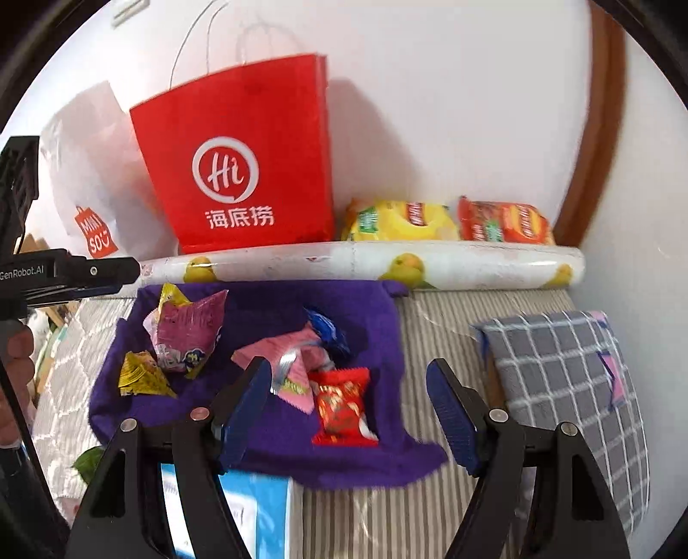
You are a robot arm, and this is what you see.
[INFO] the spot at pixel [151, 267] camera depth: 0.29 metres.
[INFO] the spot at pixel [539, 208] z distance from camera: 0.41 metres.
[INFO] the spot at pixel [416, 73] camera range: 0.27 metres.
